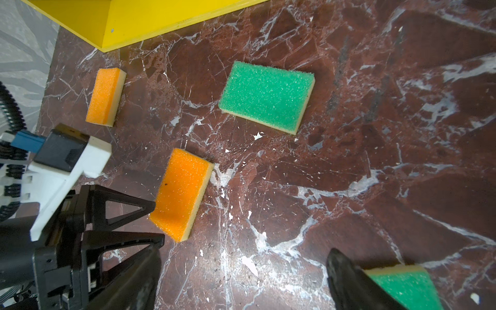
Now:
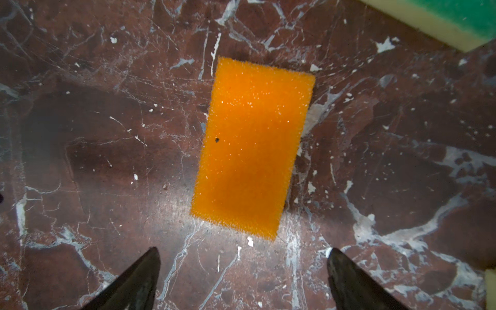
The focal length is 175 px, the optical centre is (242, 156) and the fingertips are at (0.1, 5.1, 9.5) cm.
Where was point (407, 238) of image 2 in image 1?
[287, 248]
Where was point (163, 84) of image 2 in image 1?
[163, 165]
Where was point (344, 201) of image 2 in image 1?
[248, 224]
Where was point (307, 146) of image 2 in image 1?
[227, 191]
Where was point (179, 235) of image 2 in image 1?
[167, 250]
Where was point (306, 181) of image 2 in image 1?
[227, 212]
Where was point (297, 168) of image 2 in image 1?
[222, 205]
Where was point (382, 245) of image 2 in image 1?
[273, 253]
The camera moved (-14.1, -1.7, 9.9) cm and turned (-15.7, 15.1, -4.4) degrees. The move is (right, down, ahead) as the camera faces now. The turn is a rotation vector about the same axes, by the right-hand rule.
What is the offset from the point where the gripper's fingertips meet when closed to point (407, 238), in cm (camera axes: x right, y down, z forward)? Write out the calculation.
Match in image 1: (287, 248)
Lens distortion: small
Corrected for the turn = (287, 248) rotated by (15.7, -15.1, 4.4) degrees = (233, 193)
Shift in x = 233 - 407 = -174 px
Pixels from centre = 233 - 242 = -9 px
Depth = (focal length · move right - pixels from centre · move ahead) / shift = (175 · (-14.1) - (-9) · 9.9) / (-174) = (-2467.5 - (-89.1)) / (-174) = -2378.4 / (-174) = 13.7 cm
Right of the camera ≈ 13.1 cm
Down from the camera ≈ 6.0 cm
Offset = (right, down, depth) - fingertips = (13.1, 6.0, 13.7) - (0.1, 5.1, 9.5) = (13.0, 0.9, 4.2) cm
Between the fingers? no
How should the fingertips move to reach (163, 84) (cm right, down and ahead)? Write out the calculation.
Match in image 1: (163, 165)
Lens distortion: small
Corrected for the turn = (163, 165) rotated by (15.7, -15.1, 4.4) degrees = (96, 104)
Shift in x = 96 - 163 = -67 px
Pixels from centre = 96 - 242 = -146 px
Depth = (focal length · move right - pixels from centre · move ahead) / shift = (175 · (-14.1) - (-146) · 9.9) / (-67) = (-2467.5 - (-1445.4)) / (-67) = -1022.1 / (-67) = 15.3 cm
Right of the camera ≈ -6.9 cm
Down from the camera ≈ -5.9 cm
Offset = (right, down, depth) - fingertips = (-6.9, -5.9, 15.3) - (0.1, 5.1, 9.5) = (-7.0, -11.0, 5.8) cm
Between the fingers? no
